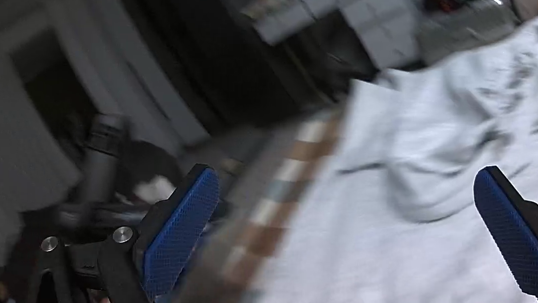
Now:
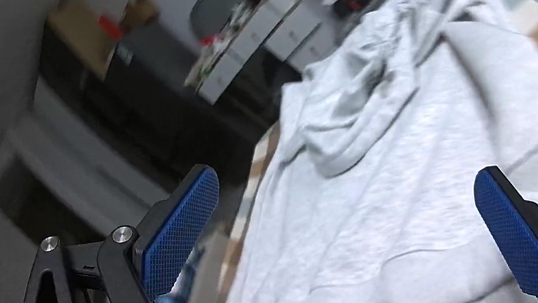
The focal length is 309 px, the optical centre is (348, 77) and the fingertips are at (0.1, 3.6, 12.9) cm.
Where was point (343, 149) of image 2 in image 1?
[439, 201]
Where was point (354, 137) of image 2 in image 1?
[454, 193]
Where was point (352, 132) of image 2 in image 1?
[452, 186]
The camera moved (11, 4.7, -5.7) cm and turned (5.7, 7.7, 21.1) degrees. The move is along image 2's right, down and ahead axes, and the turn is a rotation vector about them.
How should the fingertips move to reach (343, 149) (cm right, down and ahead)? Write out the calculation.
Match in image 1: (439, 201)
Lens distortion: too large to triangulate
Depth ≈ 38.9 cm
Right of the camera = (x - centre x) · depth / focal length = (343 - 348) · 38.9 / 309 = -0.6 cm
Down from the camera = (y - centre y) · depth / focal length = (149 - 77) · 38.9 / 309 = 9.1 cm
Offset = (right, down, depth) - fingertips = (-0.6, 9.1, 38.9) - (0.1, 3.6, 12.9) = (-0.7, 5.5, 26.0) cm
Between the fingers? no
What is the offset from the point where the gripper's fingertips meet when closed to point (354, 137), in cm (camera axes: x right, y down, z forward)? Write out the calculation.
Match in image 1: (454, 193)
Lens distortion: too large to triangulate
Depth ≈ 39.2 cm
Right of the camera ≈ 0.8 cm
Down from the camera ≈ 7.8 cm
Offset = (right, down, depth) - fingertips = (0.8, 7.8, 39.2) - (0.1, 3.6, 12.9) = (0.7, 4.2, 26.3) cm
Between the fingers? no
